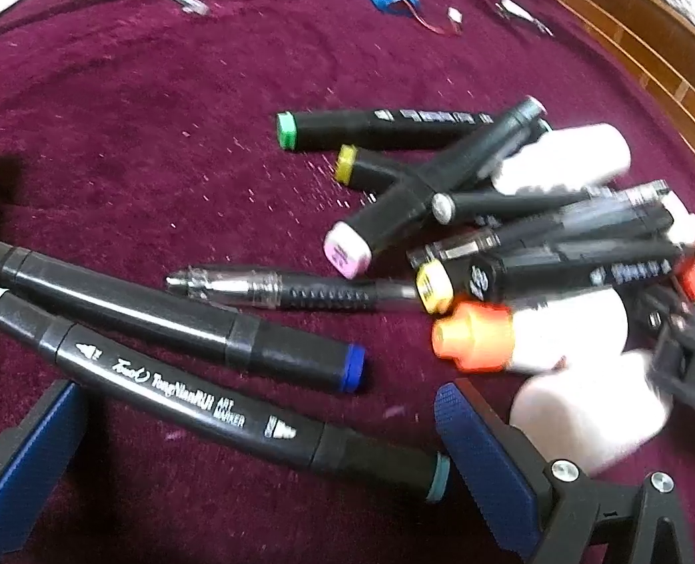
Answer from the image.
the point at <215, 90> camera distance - 0.180 meters.
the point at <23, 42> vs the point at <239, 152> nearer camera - The point at <239, 152>.
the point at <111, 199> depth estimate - 0.135 meters.
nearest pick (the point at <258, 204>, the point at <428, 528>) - The point at <428, 528>.
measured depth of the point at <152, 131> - 0.158 meters.
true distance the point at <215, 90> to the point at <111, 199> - 0.082 meters.
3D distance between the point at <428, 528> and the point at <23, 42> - 0.373 meters.
